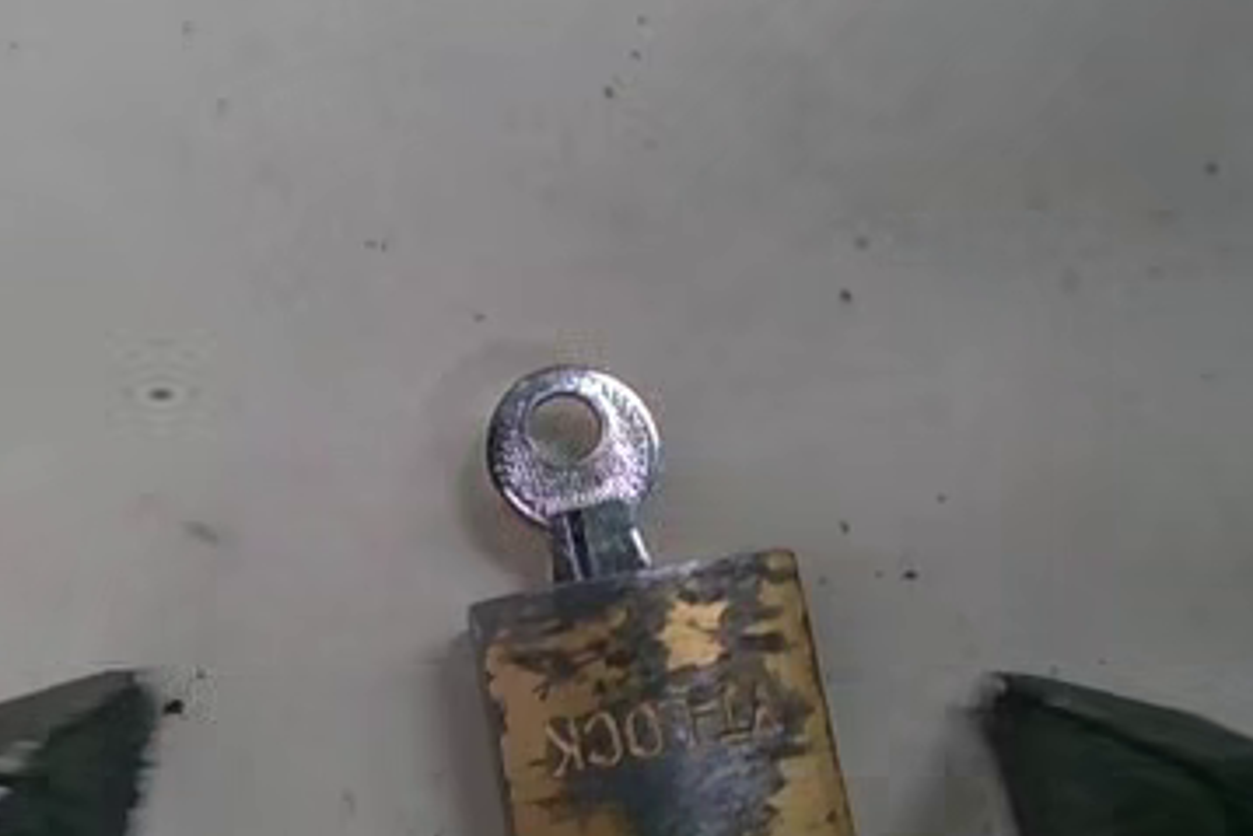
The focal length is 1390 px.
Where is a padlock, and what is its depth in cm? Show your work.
Location: (656, 694)
Endpoints: (507, 794), (829, 730)
Size in the image = √((829 − 507)² + (794 − 730)²) = 328 px
Real size ≈ 2.3 cm
Depth = focal length × real size / size in the image = 1390 × 2.3 / 328 = 9.7 cm
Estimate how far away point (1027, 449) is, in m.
0.106
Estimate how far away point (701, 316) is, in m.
0.108
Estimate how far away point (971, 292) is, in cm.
10.8
